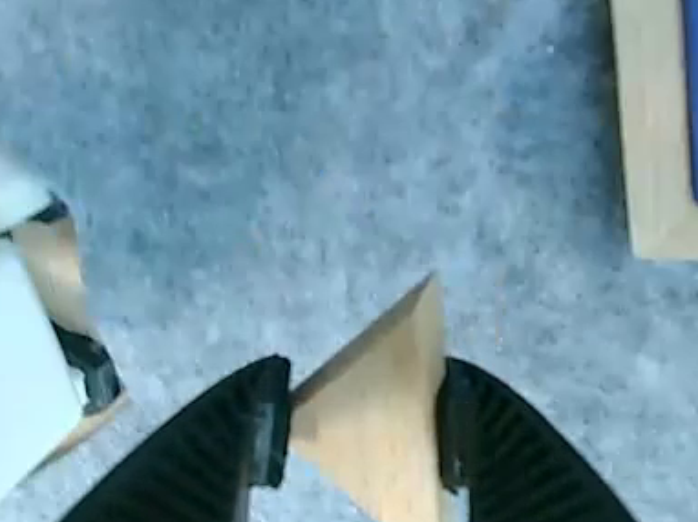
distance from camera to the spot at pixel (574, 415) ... 15.8 centimeters
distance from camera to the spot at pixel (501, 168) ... 13.9 centimeters
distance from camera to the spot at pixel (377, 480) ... 12.3 centimeters
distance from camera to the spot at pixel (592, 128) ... 13.0 centimeters
